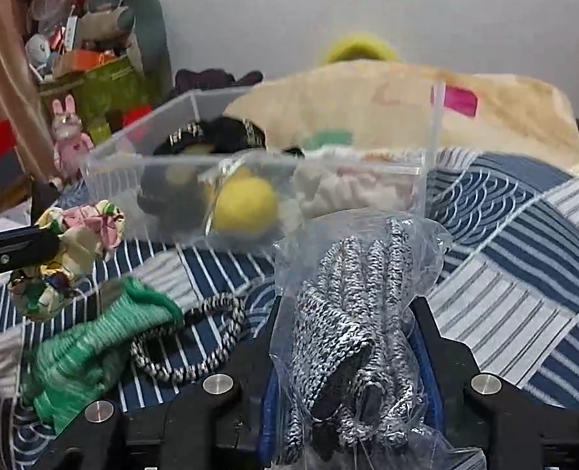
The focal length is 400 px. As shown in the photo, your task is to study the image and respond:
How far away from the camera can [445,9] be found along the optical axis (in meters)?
1.217

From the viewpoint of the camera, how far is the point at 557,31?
1.088m

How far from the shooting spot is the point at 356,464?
7.8 cm

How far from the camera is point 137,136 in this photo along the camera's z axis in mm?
324

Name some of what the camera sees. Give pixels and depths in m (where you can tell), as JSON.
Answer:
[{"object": "cord", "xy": [190, 339]}, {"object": "bedspread", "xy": [551, 250], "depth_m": 0.192}]

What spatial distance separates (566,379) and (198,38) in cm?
184.8

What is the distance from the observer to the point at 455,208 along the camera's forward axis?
10.08 inches

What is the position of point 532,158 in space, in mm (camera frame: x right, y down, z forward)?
(204, -64, 287)

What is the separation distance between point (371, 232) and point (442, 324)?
98 mm

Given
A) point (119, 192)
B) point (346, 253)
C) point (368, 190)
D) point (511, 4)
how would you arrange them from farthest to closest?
point (511, 4)
point (119, 192)
point (368, 190)
point (346, 253)

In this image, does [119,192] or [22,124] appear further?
[22,124]

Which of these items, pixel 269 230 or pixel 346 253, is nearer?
pixel 346 253

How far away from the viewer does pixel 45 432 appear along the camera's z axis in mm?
174

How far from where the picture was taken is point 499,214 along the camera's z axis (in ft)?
0.730

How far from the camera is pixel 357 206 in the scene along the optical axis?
0.681 feet

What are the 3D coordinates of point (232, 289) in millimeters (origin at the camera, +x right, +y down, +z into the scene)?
(-36, 33, 243)

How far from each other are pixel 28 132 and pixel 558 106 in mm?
1999

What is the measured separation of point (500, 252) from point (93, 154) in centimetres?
29.3
